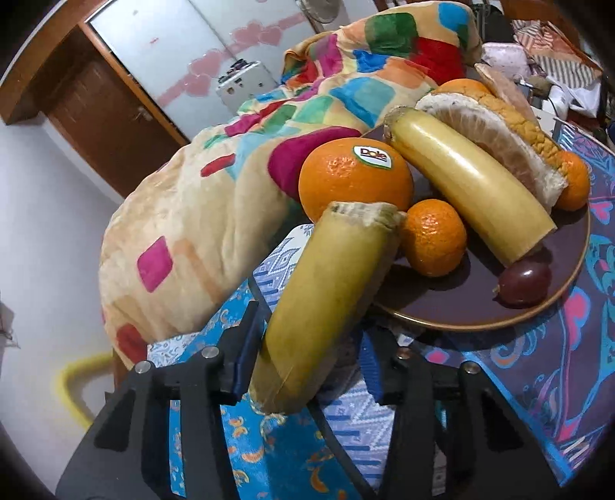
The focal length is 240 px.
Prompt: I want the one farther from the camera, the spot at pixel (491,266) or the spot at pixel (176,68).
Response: the spot at pixel (176,68)

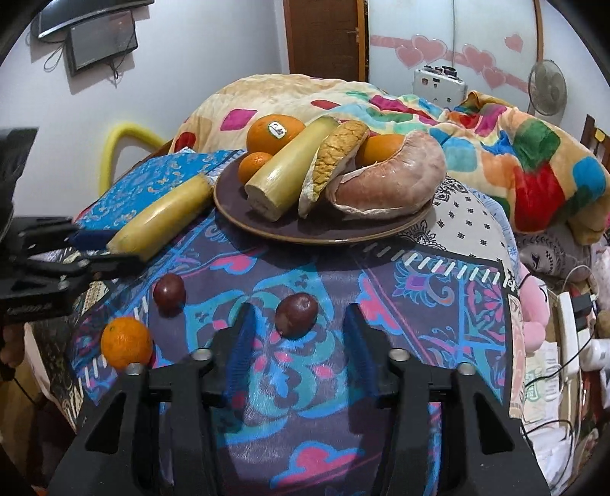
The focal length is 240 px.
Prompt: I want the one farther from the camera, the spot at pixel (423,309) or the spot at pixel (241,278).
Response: the spot at pixel (241,278)

